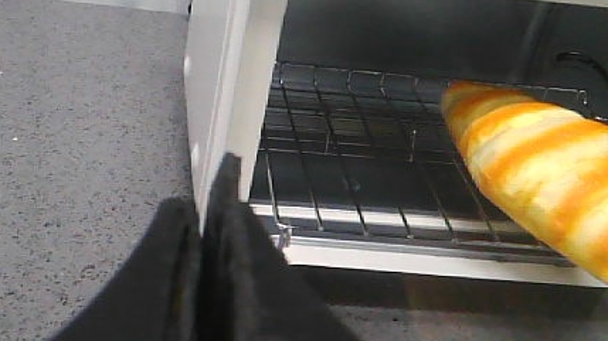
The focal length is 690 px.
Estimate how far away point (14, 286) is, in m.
0.38
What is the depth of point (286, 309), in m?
0.08
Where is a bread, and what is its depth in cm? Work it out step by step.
Pixel: (552, 180)
Edge pixels: (521, 228), (592, 119)
Size in pixels = √((592 - 521)² + (228 - 119)²) = 130 px
Actual size ≈ 6.9 cm
Depth = focal length · actual size / size in pixels = 690 · 6.9 / 130 = 36.6 cm
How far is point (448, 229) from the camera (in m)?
0.41
